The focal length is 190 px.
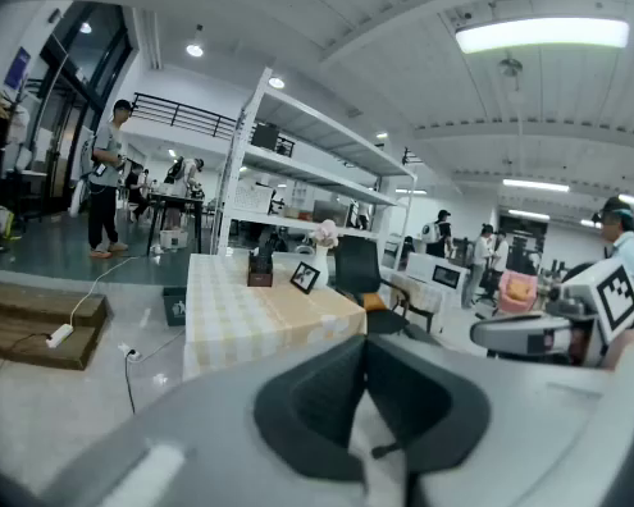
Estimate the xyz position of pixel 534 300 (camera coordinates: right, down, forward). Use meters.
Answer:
(3.275, 0.820, 1.801)

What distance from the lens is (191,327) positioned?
1.566 feet

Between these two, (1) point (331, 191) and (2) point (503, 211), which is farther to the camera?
(2) point (503, 211)

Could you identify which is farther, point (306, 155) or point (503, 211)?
point (306, 155)

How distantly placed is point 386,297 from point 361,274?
2.099 feet

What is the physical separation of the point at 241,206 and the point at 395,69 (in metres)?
2.169

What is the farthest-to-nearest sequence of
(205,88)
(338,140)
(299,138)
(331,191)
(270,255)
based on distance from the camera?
(205,88), (331,191), (299,138), (338,140), (270,255)

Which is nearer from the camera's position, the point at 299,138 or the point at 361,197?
the point at 299,138

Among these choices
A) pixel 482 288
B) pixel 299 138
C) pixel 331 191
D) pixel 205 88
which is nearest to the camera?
pixel 299 138

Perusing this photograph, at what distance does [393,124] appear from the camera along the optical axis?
2.387 meters

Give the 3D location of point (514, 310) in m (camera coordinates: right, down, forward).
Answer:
(3.021, 0.988, 2.026)

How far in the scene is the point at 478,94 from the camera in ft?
4.160

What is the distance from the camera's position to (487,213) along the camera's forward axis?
3.639 metres

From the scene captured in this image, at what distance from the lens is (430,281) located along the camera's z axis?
1.647 m

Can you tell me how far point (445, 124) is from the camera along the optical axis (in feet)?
7.029

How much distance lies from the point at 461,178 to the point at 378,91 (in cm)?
304.0

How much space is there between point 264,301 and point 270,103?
4.468 ft

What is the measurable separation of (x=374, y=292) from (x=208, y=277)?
1.255 m

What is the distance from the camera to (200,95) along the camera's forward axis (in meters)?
4.285

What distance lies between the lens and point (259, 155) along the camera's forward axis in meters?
1.157

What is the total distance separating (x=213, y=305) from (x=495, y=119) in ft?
11.055

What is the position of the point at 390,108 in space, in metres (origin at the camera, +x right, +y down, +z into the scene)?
(0.968, -2.108, 2.211)

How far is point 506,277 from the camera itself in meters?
2.397
